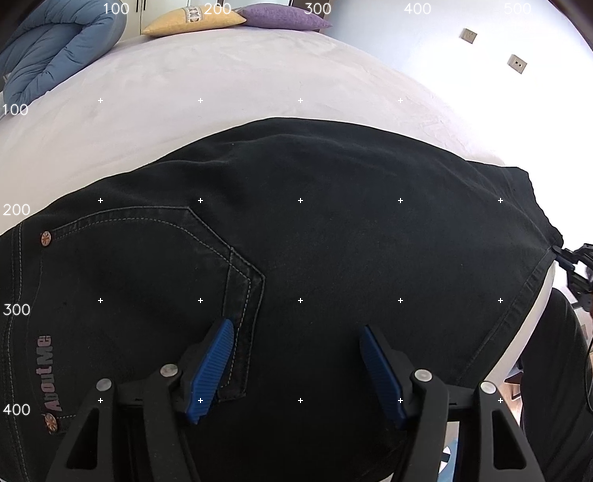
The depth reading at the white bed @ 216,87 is 288 millimeters.
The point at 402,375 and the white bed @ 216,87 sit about 378 millimeters from each other.
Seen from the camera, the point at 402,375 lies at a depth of 70 millimeters.
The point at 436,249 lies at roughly 161 millimeters from the camera.
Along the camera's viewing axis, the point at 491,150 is 421 millimeters out.
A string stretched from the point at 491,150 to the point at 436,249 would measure 506 millimeters.
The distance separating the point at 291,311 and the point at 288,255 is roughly 32 millimeters.
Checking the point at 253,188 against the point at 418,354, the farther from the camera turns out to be the point at 253,188.
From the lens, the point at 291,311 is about 121 millimeters away.
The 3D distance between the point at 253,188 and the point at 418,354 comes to 145 millimeters.
